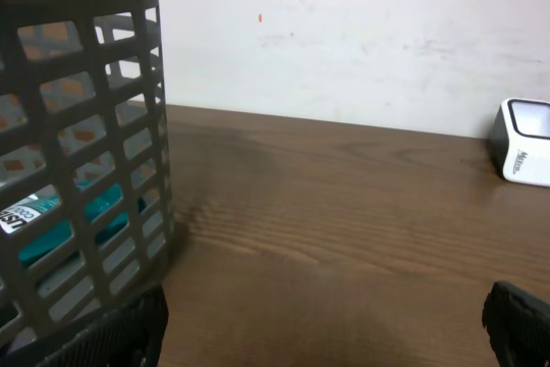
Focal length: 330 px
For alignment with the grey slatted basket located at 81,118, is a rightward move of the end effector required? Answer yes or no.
no

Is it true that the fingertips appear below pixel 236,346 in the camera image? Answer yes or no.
no

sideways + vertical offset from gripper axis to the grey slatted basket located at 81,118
left 4.7 inches, up 1.2 inches

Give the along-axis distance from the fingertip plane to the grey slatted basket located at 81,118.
about 3.6 inches

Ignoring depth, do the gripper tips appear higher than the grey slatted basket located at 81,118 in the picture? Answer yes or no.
no

